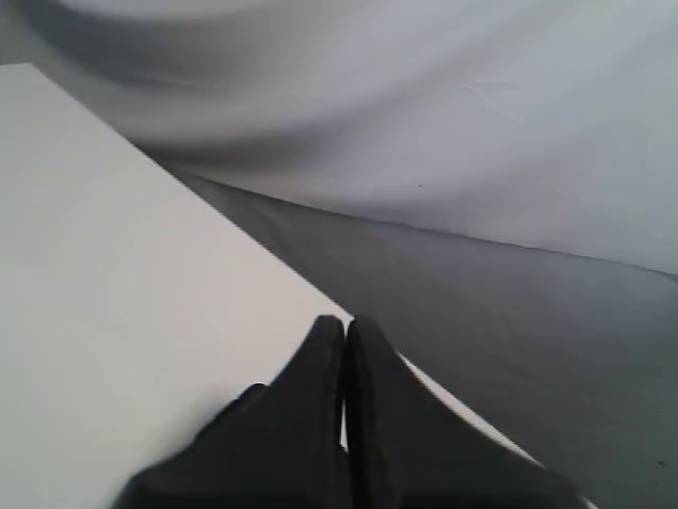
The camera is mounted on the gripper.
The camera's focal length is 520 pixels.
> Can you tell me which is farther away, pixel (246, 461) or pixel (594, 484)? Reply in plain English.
Pixel (594, 484), it's more distant.
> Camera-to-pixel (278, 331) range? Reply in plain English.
It's 59.3 cm away.
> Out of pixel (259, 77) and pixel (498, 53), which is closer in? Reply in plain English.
It's pixel (498, 53).
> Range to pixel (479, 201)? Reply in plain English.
The depth is 78.8 cm.
